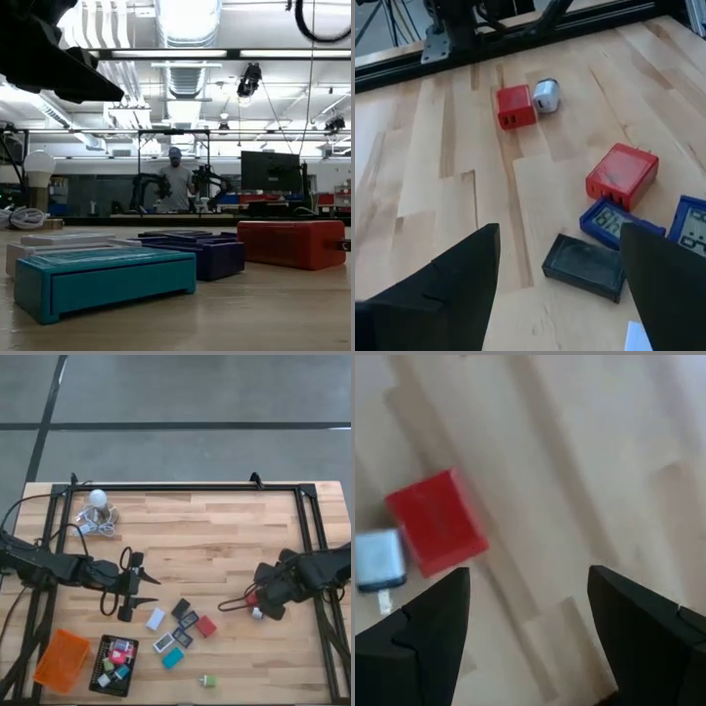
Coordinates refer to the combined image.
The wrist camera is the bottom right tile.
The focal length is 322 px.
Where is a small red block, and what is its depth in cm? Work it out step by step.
Pixel: (435, 536)
Endpoints: (405, 539), (473, 504)
Size in pixels = sqrt((473 - 405)**2 + (539 - 504)**2) = 76 px
True size ~ 4.6 cm
Depth = focal length * true size / size in pixels = 322 * 4.6 / 76 = 19.5 cm
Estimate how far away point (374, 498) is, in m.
0.205
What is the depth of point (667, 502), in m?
0.248
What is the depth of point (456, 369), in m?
0.205
